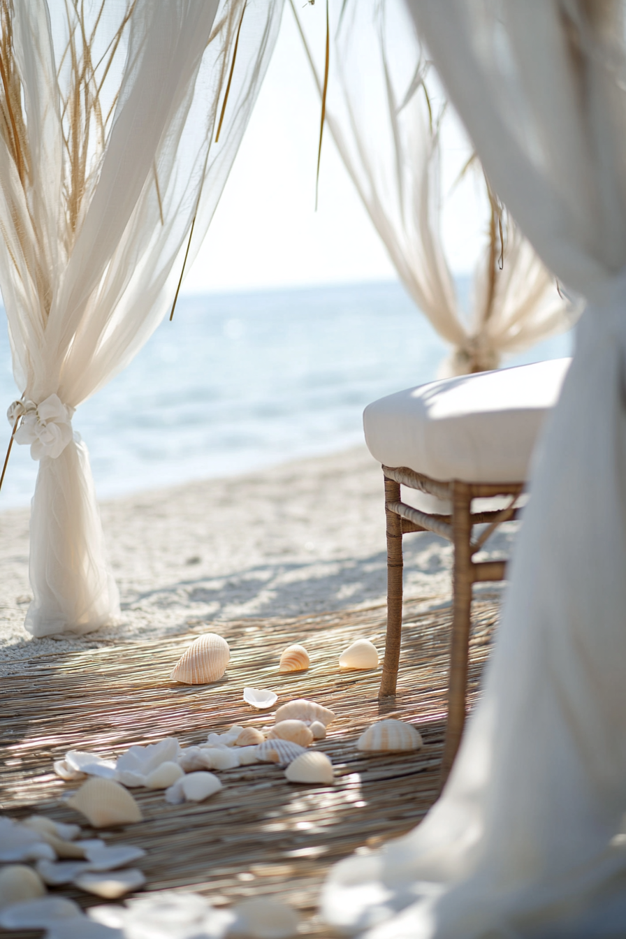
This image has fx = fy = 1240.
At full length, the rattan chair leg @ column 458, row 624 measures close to 0.4 metres.
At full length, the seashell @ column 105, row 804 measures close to 0.1 metres.
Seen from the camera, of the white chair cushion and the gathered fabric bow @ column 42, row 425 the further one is the gathered fabric bow.
